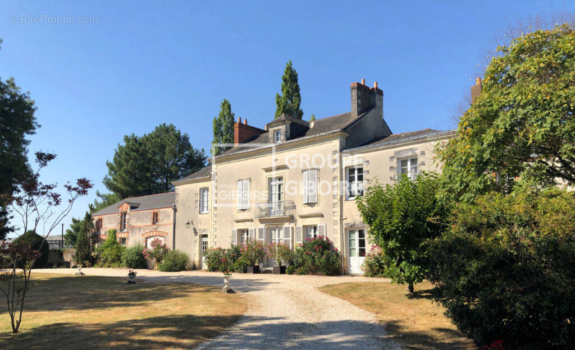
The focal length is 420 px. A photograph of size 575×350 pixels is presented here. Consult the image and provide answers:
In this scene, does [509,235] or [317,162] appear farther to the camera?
[317,162]

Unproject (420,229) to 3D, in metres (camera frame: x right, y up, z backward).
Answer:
(2.89, -1.19, -9.07)

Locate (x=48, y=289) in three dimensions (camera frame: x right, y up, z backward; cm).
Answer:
(-793, -379, -1390)

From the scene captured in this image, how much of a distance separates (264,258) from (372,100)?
8.82 metres

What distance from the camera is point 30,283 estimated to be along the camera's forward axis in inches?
603

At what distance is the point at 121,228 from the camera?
91.8ft

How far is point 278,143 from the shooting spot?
62.4ft

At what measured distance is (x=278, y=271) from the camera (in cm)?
1750

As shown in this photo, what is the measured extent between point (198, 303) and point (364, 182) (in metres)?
8.89

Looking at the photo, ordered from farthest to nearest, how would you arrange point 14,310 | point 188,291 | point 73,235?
point 73,235 > point 188,291 > point 14,310

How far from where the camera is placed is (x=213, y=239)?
21438 millimetres

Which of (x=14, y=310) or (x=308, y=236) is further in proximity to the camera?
(x=308, y=236)

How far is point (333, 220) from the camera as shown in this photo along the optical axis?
55.5 feet

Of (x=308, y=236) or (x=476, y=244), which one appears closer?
(x=476, y=244)

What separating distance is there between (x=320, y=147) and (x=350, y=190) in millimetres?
2257

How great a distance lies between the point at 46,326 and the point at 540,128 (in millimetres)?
9186

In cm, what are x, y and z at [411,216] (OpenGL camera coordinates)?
(269, -91, -910)

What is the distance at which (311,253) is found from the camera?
16.7 meters

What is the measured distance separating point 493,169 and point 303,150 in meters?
11.2

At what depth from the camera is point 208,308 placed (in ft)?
29.3

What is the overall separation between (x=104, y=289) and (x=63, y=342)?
715 centimetres

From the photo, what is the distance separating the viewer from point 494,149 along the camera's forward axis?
7.35 meters

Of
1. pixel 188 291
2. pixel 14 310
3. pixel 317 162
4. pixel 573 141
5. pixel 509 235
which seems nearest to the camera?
pixel 509 235
